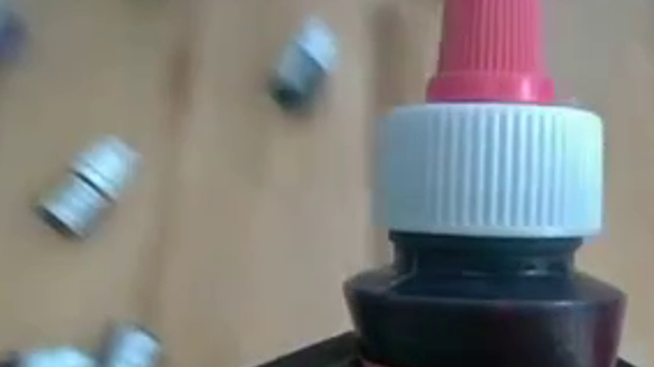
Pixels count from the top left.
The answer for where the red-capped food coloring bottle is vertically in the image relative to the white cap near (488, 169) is down.
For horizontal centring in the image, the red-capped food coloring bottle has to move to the left.
